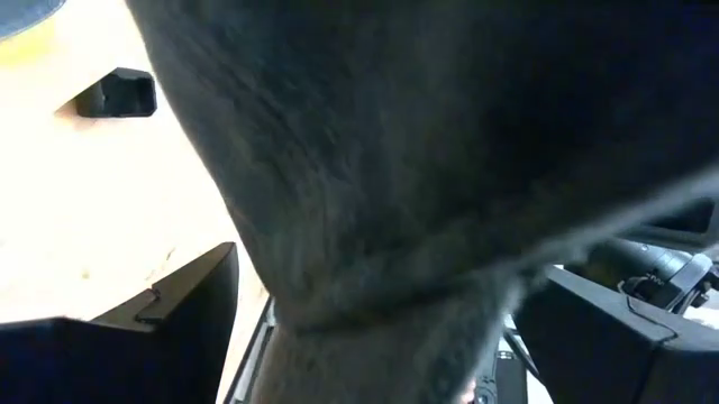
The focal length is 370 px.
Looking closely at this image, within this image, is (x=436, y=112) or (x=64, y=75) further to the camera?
(x=64, y=75)

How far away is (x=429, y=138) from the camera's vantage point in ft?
0.215

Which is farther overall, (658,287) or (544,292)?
(658,287)

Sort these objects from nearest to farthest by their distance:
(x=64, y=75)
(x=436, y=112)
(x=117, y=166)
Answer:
(x=436, y=112), (x=64, y=75), (x=117, y=166)

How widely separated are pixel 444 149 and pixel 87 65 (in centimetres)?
33.6

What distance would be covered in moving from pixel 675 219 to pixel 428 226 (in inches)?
6.02

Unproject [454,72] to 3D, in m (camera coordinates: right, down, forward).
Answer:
(0.015, -0.022, 0.060)

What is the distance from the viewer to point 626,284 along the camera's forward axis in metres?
0.231

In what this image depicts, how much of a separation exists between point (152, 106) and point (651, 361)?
37.3cm

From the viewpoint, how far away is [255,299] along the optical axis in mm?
613

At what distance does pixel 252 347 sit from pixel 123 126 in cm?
43.0

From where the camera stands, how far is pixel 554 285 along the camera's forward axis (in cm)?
8.3

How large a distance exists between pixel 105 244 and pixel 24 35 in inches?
6.51

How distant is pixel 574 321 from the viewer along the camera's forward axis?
78 millimetres

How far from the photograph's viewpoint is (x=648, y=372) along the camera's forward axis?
0.062 meters

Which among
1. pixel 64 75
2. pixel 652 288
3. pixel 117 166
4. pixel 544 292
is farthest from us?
pixel 117 166

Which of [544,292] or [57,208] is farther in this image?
[57,208]

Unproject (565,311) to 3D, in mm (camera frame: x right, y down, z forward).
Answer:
(45, 24, 80)

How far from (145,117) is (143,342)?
329 millimetres

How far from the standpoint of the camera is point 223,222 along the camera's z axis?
497 mm

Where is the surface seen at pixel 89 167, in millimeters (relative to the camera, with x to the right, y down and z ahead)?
(-223, -31, 295)

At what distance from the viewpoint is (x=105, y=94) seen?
27.9cm

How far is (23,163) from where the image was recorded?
0.809 ft
